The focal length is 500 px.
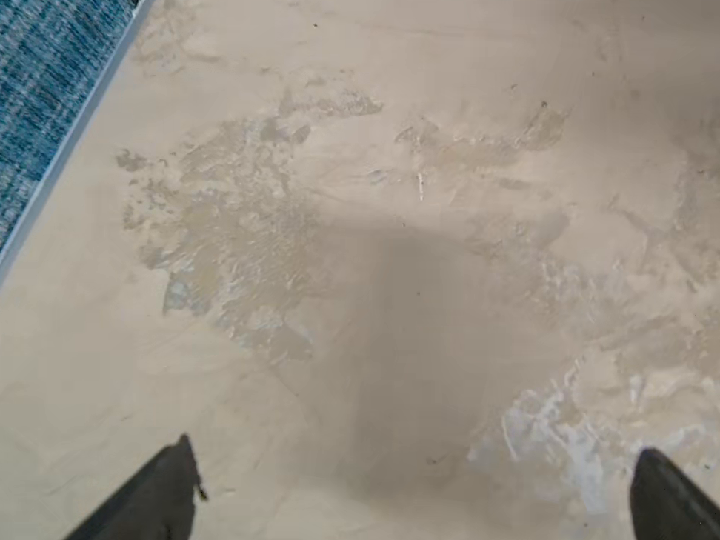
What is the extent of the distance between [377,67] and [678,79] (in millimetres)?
135

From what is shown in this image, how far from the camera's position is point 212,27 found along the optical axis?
0.272 meters

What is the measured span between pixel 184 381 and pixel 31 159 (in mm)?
208

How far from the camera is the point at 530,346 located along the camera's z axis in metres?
0.176

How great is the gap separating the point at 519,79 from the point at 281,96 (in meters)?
0.115

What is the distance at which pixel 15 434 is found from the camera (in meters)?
0.223

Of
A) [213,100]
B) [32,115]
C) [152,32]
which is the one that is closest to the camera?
[213,100]

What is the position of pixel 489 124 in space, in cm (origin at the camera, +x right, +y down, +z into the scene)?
(5.7, -6.0, 20.7)

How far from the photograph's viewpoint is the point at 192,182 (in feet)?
0.789

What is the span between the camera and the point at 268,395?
0.198 m

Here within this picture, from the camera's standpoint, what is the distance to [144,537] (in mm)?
89

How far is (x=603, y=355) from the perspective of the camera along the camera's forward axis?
16.8cm

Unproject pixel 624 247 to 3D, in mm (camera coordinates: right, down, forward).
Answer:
(98, -8, 176)

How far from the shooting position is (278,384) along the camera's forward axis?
198 millimetres

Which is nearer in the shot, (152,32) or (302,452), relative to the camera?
(302,452)

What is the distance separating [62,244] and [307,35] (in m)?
0.149

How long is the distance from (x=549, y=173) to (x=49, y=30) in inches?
12.36

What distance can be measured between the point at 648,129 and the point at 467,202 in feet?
0.259

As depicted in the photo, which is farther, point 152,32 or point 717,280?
point 152,32

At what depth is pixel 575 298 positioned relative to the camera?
0.176 m

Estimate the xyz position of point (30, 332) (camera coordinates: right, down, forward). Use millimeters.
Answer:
(-140, 22, 238)

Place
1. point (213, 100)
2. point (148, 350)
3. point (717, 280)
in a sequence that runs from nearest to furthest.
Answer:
point (717, 280), point (148, 350), point (213, 100)

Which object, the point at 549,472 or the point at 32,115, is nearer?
the point at 549,472
